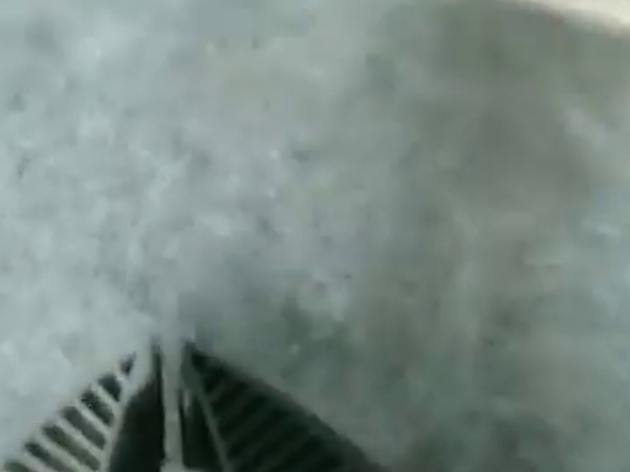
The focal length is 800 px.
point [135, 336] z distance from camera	6.2 in
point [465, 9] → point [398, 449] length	3.7 in
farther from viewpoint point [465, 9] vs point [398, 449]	Point [465, 9]
